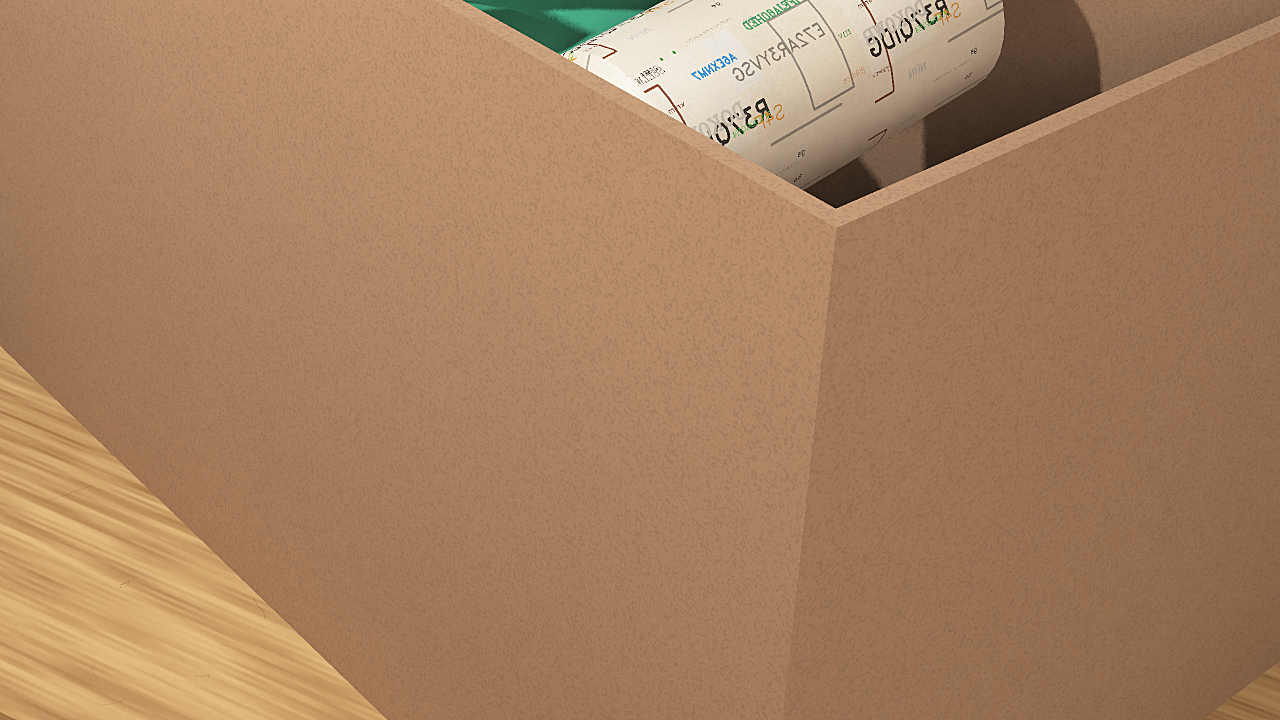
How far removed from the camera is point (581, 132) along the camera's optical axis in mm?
368

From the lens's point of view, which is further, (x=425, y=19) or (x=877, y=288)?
(x=425, y=19)

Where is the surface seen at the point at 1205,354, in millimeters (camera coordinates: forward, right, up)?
(439, 126, 1)

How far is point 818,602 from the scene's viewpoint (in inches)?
14.75

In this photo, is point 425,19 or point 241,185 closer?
point 425,19

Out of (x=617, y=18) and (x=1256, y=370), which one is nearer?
(x=1256, y=370)

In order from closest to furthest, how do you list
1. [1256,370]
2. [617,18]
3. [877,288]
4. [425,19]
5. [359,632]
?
1. [877,288]
2. [425,19]
3. [1256,370]
4. [359,632]
5. [617,18]

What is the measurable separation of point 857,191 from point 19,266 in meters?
0.285

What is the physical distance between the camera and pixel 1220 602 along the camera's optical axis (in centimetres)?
51.4

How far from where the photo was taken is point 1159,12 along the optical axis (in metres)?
0.572

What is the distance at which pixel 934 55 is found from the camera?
21.71 inches

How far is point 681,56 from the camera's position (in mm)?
512

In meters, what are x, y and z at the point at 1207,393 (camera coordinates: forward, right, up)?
(0.449, 0.129, -0.008)

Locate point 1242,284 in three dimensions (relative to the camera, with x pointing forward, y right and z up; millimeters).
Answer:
(435, 133, 17)

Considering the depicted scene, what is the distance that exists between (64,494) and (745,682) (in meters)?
0.293

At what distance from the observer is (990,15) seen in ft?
1.842

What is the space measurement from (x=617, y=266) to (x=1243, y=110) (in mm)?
133

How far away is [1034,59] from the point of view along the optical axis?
0.614 metres

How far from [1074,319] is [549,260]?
105 millimetres

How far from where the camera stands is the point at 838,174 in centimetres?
70.1

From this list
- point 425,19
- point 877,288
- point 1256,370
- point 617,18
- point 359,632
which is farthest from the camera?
point 617,18

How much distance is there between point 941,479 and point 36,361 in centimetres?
36.9

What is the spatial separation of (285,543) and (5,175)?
16.0cm
